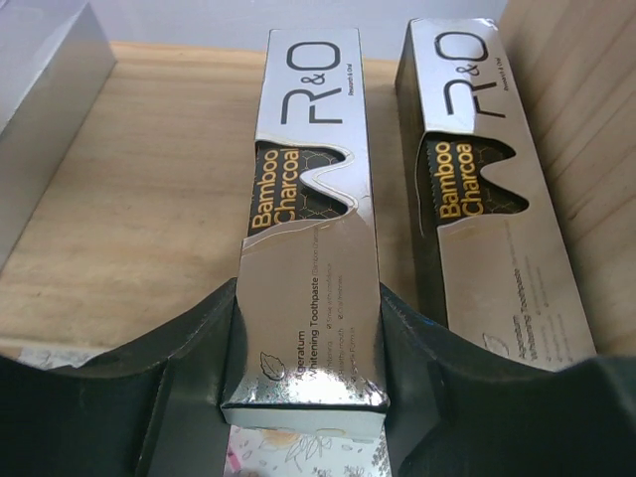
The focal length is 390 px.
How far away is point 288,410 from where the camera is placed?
0.341 feet

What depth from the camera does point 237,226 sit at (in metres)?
0.189

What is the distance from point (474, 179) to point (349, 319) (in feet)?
0.263

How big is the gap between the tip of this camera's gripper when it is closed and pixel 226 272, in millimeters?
46

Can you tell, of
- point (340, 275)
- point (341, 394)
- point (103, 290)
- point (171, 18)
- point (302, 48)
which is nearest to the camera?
point (341, 394)

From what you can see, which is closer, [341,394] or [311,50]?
[341,394]

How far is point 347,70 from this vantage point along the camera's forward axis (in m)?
0.183

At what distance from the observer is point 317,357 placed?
0.365 ft

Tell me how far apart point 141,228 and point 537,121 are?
0.191m

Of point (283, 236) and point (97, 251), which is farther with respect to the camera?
point (97, 251)

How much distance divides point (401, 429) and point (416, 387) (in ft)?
0.072

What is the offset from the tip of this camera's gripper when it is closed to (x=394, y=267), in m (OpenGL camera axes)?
(0.040, 0.006, -0.029)

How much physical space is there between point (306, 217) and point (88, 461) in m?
0.097

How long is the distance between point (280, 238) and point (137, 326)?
0.260ft

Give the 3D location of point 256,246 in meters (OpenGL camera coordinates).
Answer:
(-0.018, -0.002, -0.133)

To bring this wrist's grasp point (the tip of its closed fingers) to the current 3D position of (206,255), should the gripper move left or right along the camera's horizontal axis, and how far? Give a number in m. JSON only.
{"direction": "left", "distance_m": 0.047}

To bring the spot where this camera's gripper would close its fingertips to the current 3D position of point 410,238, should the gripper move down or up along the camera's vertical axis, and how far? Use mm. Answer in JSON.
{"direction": "up", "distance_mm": 19}

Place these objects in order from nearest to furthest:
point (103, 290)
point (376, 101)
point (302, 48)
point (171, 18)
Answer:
point (103, 290), point (302, 48), point (376, 101), point (171, 18)

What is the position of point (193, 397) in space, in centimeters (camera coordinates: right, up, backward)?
(-2.7, -3.6, -9.1)

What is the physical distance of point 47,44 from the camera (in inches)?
7.77

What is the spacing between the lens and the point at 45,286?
172mm

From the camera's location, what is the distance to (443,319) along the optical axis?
131mm

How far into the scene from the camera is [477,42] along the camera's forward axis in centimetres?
19.4

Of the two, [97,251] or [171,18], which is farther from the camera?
[171,18]

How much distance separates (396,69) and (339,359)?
20.4 centimetres

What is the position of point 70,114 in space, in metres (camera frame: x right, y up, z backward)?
(-0.130, 0.069, -0.209)

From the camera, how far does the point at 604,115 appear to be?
0.431 ft
